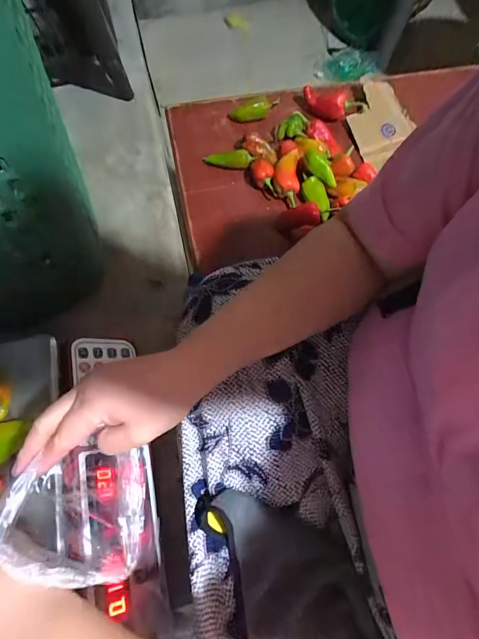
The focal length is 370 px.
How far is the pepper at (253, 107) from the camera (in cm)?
68.9
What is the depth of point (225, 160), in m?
0.651
